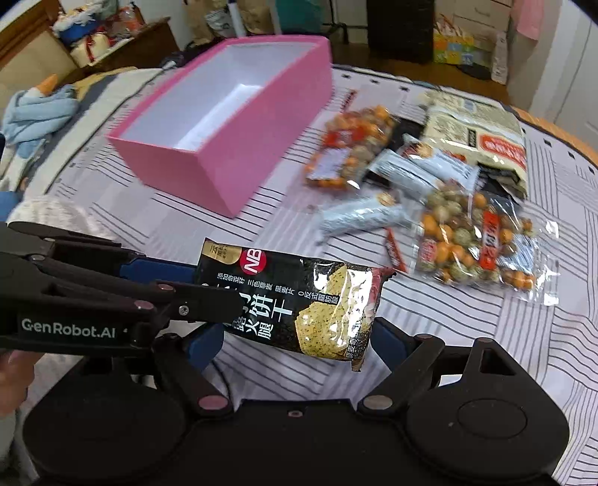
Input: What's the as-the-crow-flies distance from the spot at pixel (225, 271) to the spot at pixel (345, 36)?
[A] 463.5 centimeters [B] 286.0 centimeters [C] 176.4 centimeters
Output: [C] 176.4 centimeters
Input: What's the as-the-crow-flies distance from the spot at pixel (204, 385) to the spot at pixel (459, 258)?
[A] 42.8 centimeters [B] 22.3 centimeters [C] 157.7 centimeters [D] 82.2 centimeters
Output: [B] 22.3 centimeters
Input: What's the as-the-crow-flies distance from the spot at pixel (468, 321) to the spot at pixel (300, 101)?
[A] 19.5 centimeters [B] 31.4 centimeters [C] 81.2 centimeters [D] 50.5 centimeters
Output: [B] 31.4 centimeters
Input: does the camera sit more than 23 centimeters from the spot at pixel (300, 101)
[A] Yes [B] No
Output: [A] Yes
